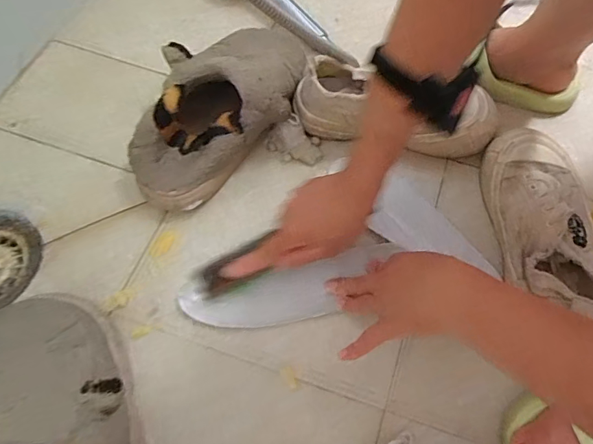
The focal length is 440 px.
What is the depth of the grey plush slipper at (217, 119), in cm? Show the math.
Opposite edges: (176, 42), (176, 212)
Actual span across the line of sight ≈ 20.6 cm
Apparent span = 212 - 42 = 170 px
Distance = focal length × actual span / apparent span = 440 × 20.6 / 170 = 53.3 cm
